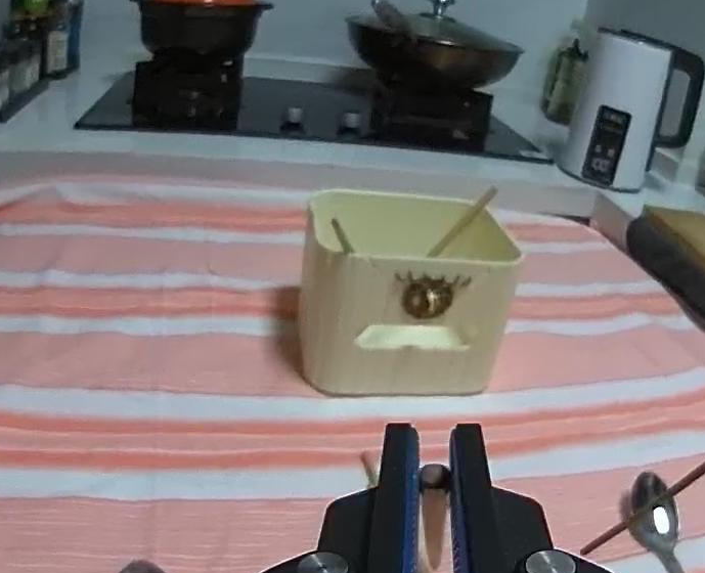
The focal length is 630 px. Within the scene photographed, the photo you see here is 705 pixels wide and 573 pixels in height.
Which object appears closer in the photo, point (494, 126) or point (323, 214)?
point (323, 214)

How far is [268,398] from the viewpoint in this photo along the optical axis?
0.48m

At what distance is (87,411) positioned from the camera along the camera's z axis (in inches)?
17.13

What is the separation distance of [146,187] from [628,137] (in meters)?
0.69

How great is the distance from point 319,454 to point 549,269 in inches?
17.20

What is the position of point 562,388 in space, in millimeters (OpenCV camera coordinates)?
(186, 92, 536)

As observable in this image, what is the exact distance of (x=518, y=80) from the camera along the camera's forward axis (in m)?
1.40

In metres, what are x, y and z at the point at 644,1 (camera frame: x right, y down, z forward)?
(0.584, -0.590, 1.100)

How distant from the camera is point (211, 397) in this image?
1.549 ft

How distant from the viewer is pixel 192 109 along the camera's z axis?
37.86 inches

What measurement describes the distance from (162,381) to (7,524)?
0.18 meters

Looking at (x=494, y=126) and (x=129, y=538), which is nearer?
(x=129, y=538)

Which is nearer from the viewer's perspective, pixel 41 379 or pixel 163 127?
pixel 41 379

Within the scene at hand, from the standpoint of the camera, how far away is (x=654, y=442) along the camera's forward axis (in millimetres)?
474

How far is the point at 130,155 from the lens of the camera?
77.2cm

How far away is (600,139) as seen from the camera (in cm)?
88.0

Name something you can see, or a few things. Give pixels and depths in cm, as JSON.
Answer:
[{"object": "cream utensil holder", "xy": [407, 310], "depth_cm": 46.6}]

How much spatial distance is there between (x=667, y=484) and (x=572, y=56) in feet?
3.60
